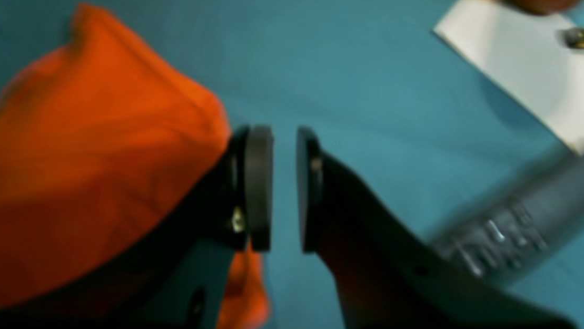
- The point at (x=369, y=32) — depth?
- 20.4cm
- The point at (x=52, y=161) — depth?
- 18.1cm
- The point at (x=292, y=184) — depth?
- 19.1cm
